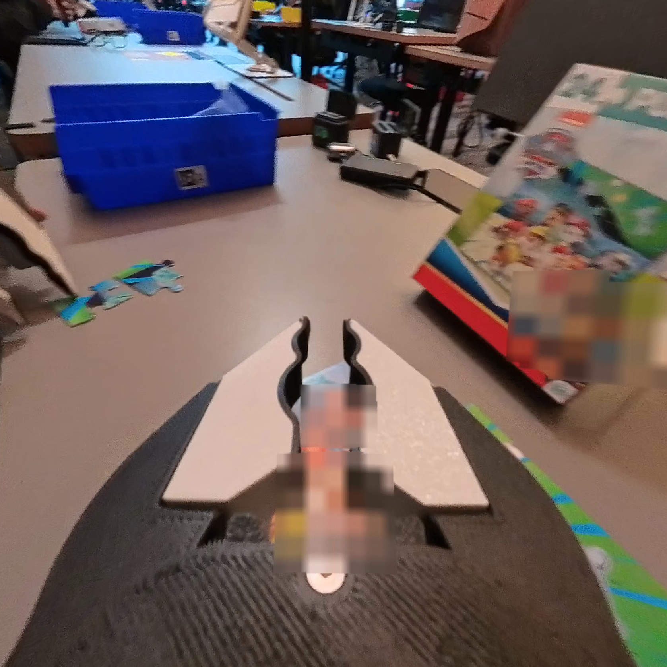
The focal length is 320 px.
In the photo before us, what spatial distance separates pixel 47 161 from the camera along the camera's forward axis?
547 millimetres

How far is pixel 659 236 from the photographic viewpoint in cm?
22.6

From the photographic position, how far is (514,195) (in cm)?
29.5

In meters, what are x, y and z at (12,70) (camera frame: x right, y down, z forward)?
(-1.518, -1.232, 1.555)

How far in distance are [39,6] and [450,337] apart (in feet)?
6.902

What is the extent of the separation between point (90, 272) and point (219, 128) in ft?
0.849

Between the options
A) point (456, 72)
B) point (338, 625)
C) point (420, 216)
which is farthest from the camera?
point (456, 72)

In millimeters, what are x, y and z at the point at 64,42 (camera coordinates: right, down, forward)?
(-989, -1061, 1217)

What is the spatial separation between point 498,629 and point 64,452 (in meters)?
0.270

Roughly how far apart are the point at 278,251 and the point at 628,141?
0.330m

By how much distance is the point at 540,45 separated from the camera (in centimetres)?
34.0

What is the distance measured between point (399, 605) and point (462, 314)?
0.291 m

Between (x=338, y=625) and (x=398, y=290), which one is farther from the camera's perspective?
(x=398, y=290)

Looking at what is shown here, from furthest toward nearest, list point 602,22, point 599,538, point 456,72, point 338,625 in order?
point 456,72
point 602,22
point 599,538
point 338,625

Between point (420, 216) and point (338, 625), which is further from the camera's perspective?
point (420, 216)

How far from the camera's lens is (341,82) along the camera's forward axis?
4.073 m

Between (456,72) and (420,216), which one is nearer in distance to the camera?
(420,216)

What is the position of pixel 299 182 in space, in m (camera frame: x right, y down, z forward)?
(-0.060, -0.259, 0.569)

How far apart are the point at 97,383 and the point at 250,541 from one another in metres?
0.264

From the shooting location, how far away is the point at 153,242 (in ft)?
1.313

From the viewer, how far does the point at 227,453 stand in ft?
0.234

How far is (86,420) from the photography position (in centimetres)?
22.9

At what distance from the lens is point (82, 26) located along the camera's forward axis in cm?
155.7
